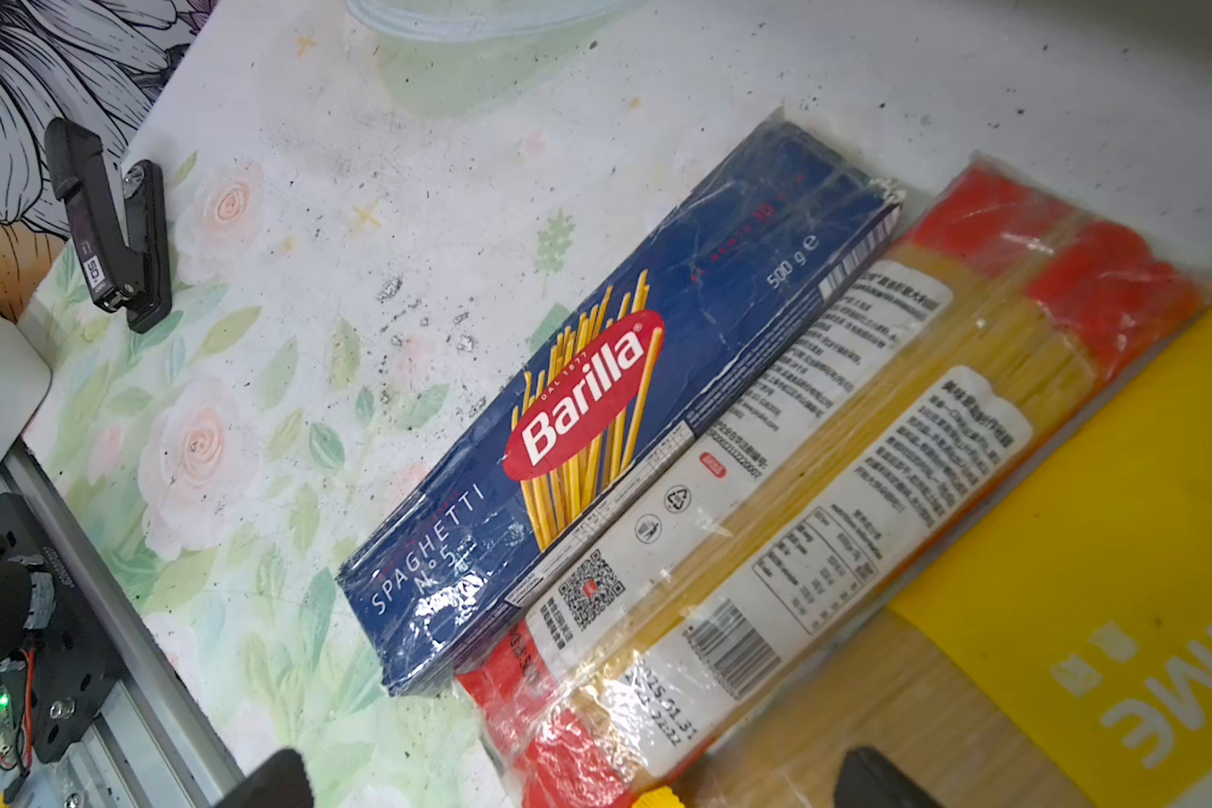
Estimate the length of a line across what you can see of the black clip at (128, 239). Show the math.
Actual span ≈ 15.3 cm
Edge pixels: (89, 129), (157, 321)
Span in pixels = sqrt((157 - 89)^2 + (321 - 129)^2) = 204 px
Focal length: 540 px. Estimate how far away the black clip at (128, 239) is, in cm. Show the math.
Depth = focal length * actual span / span in pixels = 540 * 15.3 / 204 = 40.5 cm
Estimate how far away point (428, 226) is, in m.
0.326
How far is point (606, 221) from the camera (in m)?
0.281
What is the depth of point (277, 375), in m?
0.343
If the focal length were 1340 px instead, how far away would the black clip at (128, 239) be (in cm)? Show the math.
Depth = focal length * actual span / span in pixels = 1340 * 15.3 / 204 = 100.5 cm
